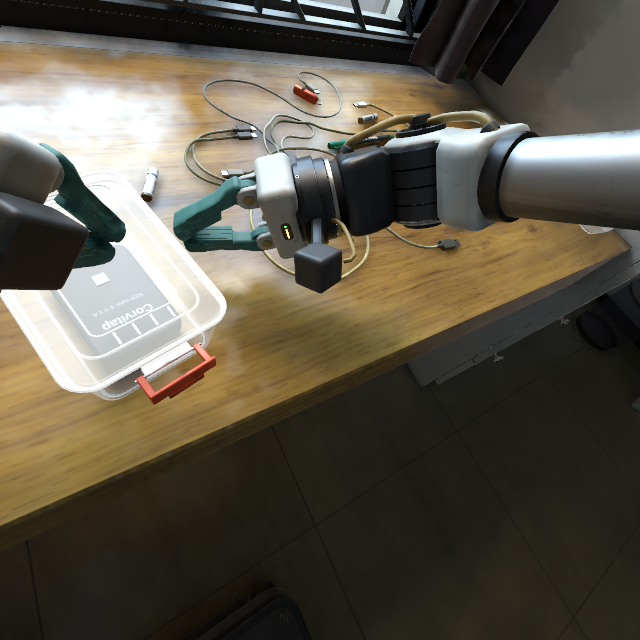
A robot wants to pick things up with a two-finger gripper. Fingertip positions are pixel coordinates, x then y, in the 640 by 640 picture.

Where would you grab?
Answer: [[435, 237], [449, 257]]

